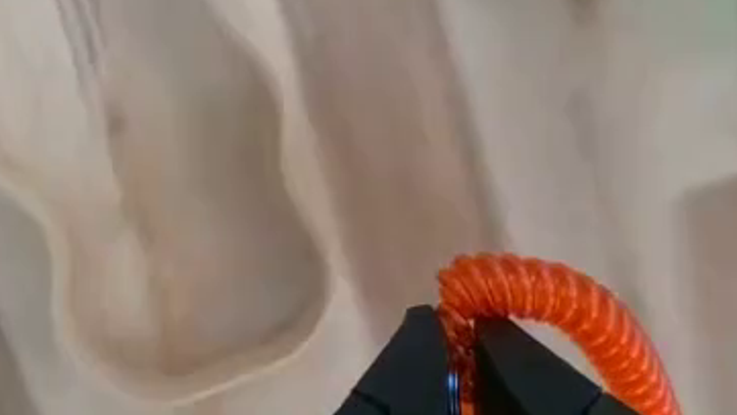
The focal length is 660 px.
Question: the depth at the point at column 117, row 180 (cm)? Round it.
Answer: 17 cm

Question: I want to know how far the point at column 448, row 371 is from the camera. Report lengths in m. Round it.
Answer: 0.08 m

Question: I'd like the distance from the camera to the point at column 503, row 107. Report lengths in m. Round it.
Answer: 0.18 m

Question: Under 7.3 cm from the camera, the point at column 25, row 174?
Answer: no

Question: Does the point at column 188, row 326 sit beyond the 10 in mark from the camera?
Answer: no

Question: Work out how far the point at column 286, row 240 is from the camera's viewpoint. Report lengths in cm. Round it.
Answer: 18 cm

